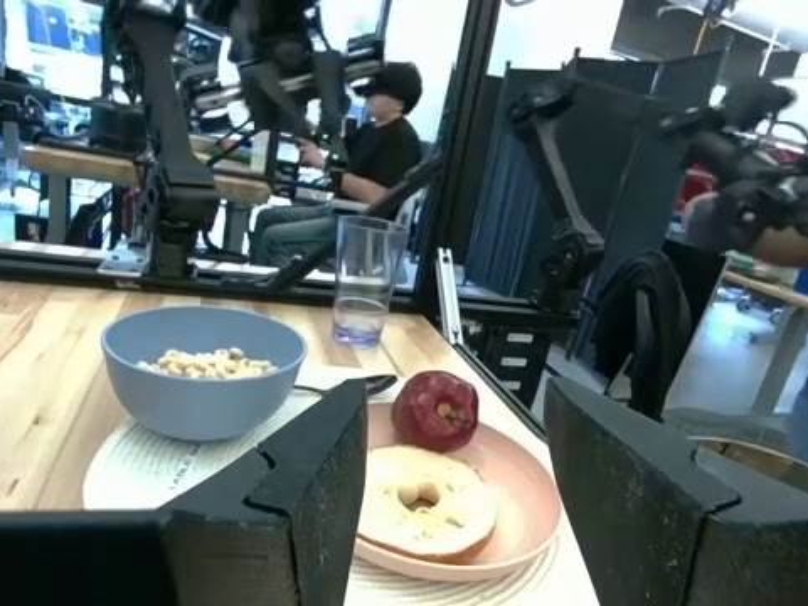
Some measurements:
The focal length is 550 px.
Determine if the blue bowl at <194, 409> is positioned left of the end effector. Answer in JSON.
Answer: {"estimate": true}
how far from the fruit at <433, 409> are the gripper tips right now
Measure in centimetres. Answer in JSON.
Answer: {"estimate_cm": 30.8}
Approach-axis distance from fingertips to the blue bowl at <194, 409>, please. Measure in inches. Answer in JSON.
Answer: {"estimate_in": 9.2}
